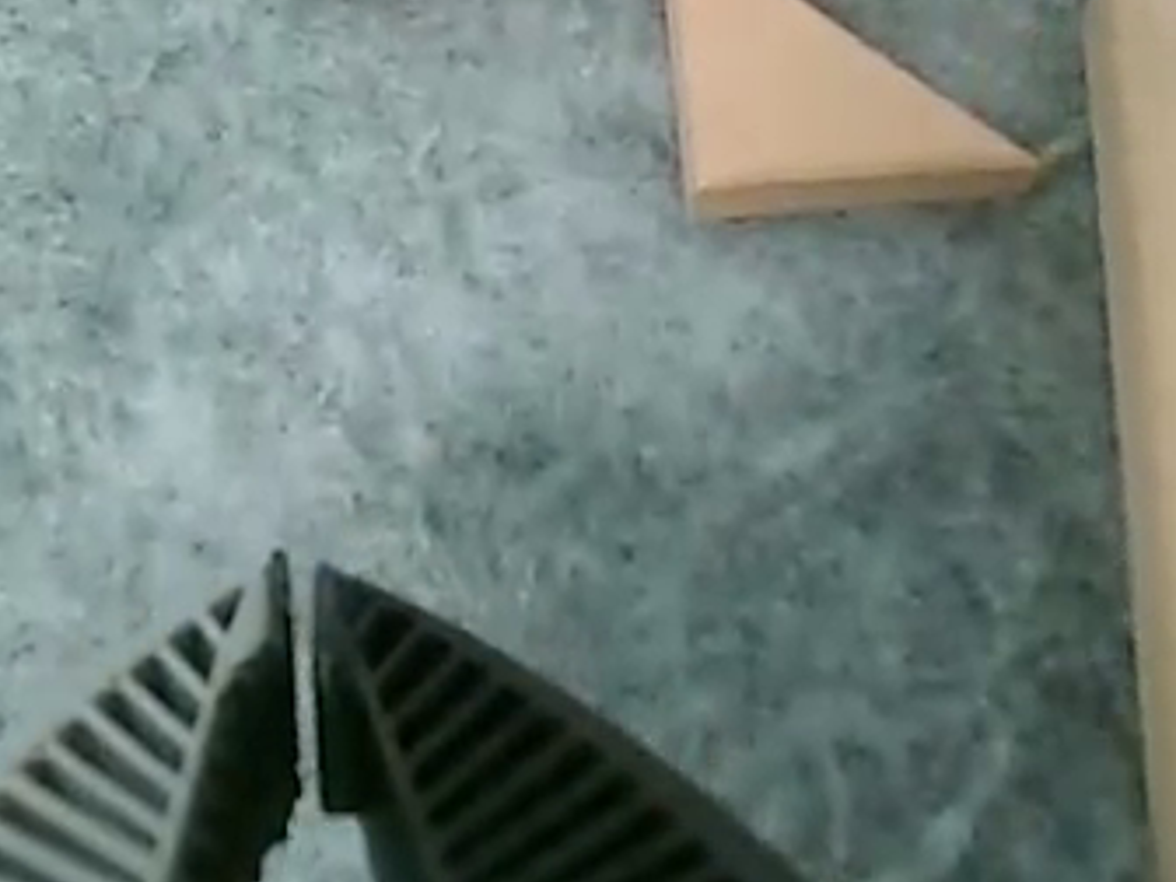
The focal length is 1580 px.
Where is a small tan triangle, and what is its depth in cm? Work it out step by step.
Position in the image: (799, 124)
Edges: (735, 215), (856, 39)
Size in pixels = sqrt((856 - 735)**2 + (215 - 39)**2) = 214 px
True size ~ 2.3 cm
Distance = focal length * true size / size in pixels = 1580 * 2.3 / 214 = 17.0 cm
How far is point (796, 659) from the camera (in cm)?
16.0
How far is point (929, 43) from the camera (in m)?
0.17
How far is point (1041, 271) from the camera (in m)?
0.17
